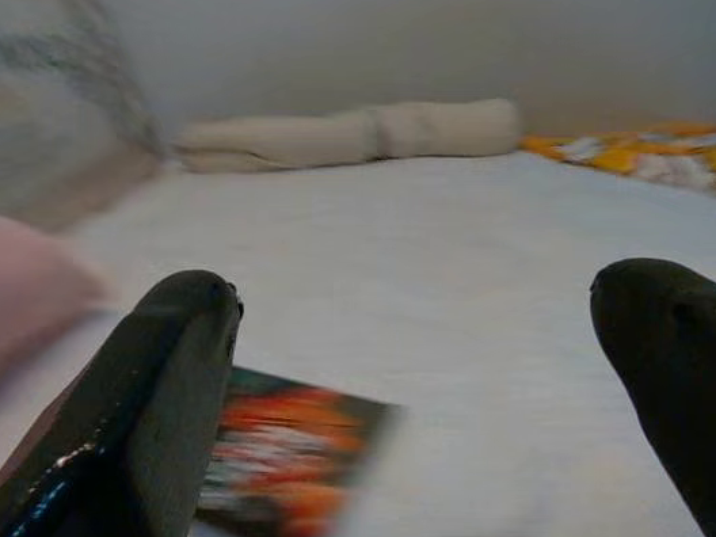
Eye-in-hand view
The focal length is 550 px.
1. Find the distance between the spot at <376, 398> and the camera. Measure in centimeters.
Looks like 43.6 cm.
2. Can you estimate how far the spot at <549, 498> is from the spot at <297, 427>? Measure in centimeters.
Roughly 17.6 cm.
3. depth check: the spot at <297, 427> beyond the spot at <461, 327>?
No.
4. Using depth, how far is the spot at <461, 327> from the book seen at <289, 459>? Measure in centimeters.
Around 23.1 cm, point to point.
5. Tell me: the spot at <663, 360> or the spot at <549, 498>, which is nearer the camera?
Should be the spot at <663, 360>.
